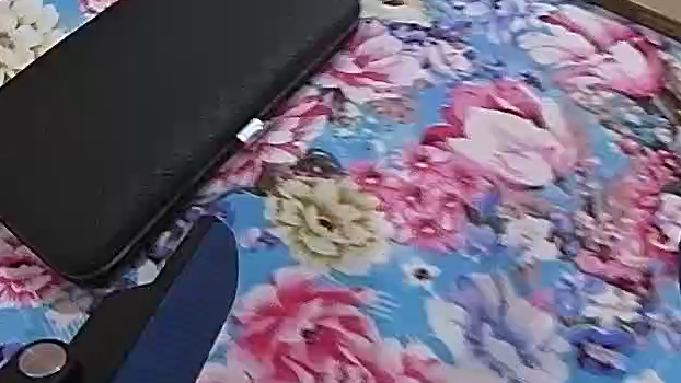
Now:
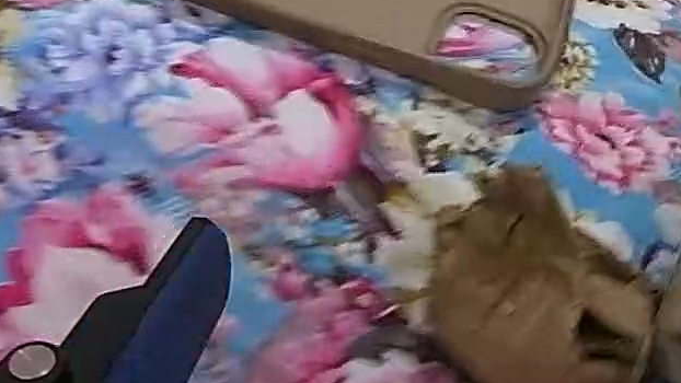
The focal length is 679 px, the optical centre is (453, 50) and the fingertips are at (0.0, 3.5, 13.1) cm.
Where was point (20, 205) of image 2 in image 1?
[446, 82]
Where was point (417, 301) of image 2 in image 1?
out of view
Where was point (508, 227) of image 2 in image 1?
out of view
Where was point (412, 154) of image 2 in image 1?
out of view
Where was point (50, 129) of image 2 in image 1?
[460, 41]
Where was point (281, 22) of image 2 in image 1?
[607, 0]
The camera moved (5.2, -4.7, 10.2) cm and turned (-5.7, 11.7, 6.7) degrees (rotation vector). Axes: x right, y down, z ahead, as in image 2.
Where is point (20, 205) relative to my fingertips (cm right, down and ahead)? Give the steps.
In image 1: (446, 82)
Lens distortion: too large to triangulate
Depth ≈ 13.6 cm
Right of the camera ≈ -10.5 cm
Down from the camera ≈ 3.7 cm
From the fingertips = (right, down, depth) − fingertips = (-10.5, 3.7, 13.6) − (0.0, 3.5, 13.1) = (-10.5, 0.2, 0.5) cm
Would closing now pinch that exact spot? no
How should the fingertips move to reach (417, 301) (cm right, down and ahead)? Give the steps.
In image 1: out of view, so can't triangulate
Depth ≈ 14.4 cm
Right of the camera ≈ -0.8 cm
Down from the camera ≈ 5.6 cm
From the fingertips = (right, down, depth) − fingertips = (-0.8, 5.6, 14.4) − (0.0, 3.5, 13.1) = (-0.8, 2.1, 1.3) cm
Would closing now pinch that exact spot? no
